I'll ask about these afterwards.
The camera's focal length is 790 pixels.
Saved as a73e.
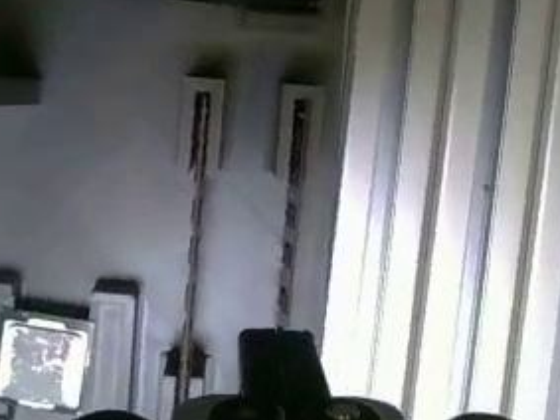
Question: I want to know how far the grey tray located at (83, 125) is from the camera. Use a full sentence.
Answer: The camera sees the grey tray located at (83, 125) at a depth of 0.297 metres.

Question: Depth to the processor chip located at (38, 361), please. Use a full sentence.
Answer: By my estimate, the processor chip located at (38, 361) is 0.300 metres from the camera.

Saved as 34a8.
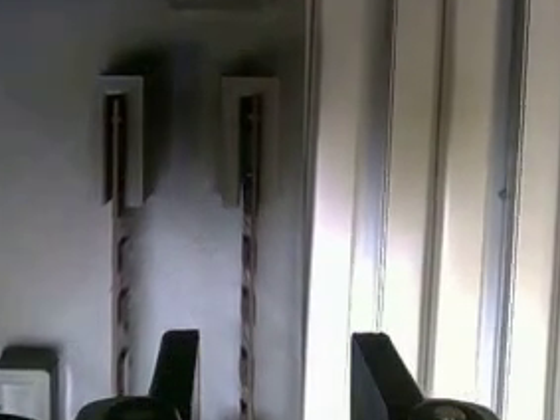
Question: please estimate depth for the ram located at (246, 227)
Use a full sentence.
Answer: The ram located at (246, 227) has a depth from the camera of 0.224 metres.

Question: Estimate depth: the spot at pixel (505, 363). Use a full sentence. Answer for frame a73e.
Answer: The spot at pixel (505, 363) lies at roughly 0.329 metres from the camera.

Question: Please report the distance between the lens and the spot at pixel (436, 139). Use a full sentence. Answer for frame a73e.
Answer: The z-distance from the camera to the spot at pixel (436, 139) is 0.312 metres.

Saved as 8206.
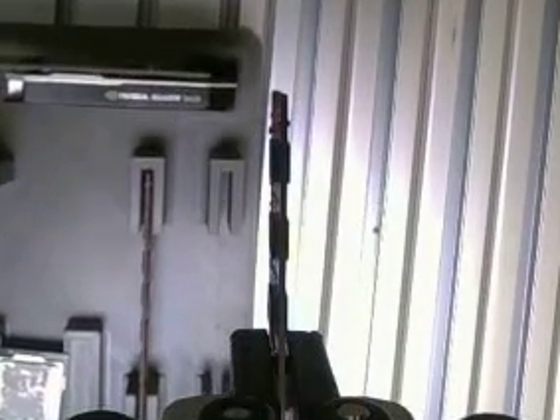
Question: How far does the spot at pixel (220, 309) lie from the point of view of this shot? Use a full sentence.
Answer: The estimated depth of the spot at pixel (220, 309) from the camera is 0.387 metres.

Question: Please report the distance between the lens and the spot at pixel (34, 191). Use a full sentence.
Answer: Looking through the camera, the spot at pixel (34, 191) is about 0.365 metres away.

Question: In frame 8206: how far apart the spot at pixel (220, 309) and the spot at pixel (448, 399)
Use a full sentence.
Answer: Going straight from the spot at pixel (220, 309) to the spot at pixel (448, 399) covers 0.126 metres.

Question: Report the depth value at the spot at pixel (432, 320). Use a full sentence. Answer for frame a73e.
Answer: In camera coordinates, the spot at pixel (432, 320) has a depth of 0.324 metres.

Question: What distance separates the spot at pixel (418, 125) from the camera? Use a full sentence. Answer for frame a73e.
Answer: The distance between the lens and the spot at pixel (418, 125) is 0.310 metres.

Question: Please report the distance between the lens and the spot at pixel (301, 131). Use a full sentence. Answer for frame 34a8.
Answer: Seen from the camera, the spot at pixel (301, 131) lies at a depth of 0.230 metres.

